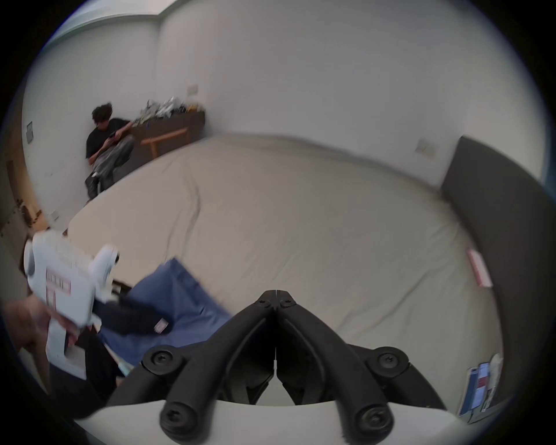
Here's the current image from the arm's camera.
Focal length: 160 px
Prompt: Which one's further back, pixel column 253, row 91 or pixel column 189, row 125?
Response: pixel column 189, row 125

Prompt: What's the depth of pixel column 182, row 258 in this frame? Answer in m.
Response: 0.348

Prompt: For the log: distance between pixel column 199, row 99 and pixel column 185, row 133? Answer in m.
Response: 0.493

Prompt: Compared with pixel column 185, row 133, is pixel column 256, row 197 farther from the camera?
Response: No.

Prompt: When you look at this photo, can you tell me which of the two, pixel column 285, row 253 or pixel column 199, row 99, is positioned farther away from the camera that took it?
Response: pixel column 199, row 99

